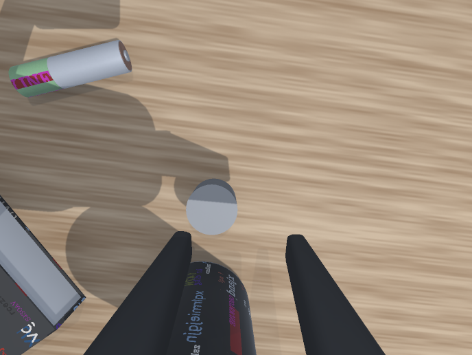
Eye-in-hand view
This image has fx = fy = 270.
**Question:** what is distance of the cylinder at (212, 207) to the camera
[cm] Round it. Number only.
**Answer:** 16

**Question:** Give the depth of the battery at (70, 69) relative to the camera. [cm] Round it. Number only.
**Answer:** 15

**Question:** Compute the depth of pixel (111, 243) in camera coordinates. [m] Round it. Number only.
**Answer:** 0.19

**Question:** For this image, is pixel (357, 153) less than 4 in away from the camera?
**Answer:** no

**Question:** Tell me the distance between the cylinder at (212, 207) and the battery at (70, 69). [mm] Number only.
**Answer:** 113

